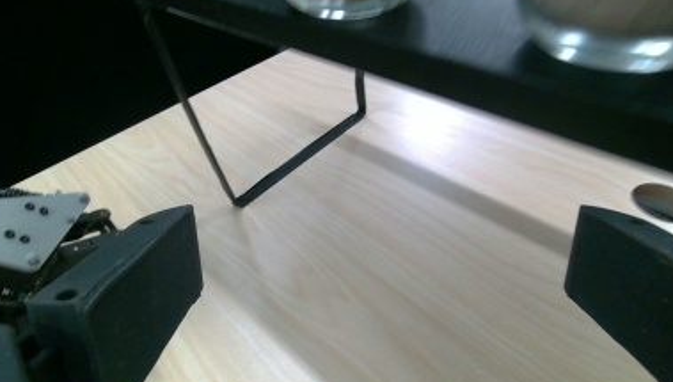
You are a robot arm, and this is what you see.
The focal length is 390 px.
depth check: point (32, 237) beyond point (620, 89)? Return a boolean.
true

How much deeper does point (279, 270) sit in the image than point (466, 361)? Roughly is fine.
3 in

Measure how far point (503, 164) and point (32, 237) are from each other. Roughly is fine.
14 in

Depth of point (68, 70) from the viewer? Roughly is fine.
29 in

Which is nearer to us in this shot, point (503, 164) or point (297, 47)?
point (297, 47)

